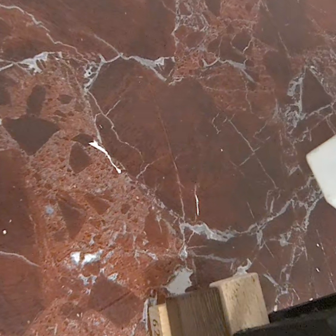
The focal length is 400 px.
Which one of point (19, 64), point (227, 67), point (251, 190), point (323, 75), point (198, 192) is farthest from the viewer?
point (323, 75)

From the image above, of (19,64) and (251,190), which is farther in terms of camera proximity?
(251,190)

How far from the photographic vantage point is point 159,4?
12.55 inches

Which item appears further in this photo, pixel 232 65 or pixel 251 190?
pixel 232 65

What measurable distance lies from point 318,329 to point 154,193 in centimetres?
12.8

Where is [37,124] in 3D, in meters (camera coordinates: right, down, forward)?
(-0.082, -0.026, 0.245)

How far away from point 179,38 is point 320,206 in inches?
6.93

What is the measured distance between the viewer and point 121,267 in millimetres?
246

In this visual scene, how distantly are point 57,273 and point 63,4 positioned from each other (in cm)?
17.2

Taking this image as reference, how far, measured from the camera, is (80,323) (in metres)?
0.23

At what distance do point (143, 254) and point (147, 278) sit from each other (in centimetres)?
1.4

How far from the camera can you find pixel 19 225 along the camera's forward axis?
0.22m

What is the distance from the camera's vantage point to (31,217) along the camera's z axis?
8.99 inches

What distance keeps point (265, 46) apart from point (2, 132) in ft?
0.80

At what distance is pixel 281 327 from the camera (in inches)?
7.97

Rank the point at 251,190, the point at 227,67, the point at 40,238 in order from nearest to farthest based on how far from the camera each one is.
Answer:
the point at 40,238 < the point at 251,190 < the point at 227,67

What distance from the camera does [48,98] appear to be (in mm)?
252

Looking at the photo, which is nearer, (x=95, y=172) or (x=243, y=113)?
(x=95, y=172)

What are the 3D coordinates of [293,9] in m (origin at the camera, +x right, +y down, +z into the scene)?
(0.125, -0.149, 0.402)

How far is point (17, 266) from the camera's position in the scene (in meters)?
0.22

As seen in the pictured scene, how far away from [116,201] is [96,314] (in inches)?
2.54

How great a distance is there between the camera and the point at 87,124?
0.26 metres

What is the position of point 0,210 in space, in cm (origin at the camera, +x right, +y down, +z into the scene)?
(-9.4, 2.2, 22.1)
